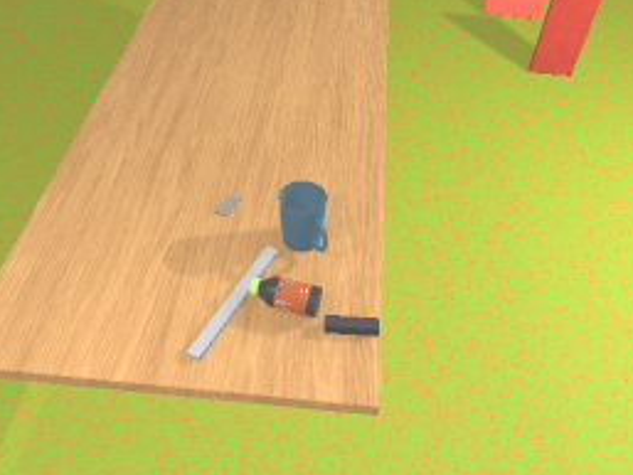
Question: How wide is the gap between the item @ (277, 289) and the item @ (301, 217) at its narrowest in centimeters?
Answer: 8.4

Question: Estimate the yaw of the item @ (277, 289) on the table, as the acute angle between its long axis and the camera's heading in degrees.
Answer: 76

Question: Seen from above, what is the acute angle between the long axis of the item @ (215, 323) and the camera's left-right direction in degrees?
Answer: 65

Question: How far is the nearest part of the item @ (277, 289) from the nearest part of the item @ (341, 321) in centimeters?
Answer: 1.7

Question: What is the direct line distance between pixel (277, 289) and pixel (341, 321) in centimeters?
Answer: 12.2

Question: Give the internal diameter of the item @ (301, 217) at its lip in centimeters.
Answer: 8.4

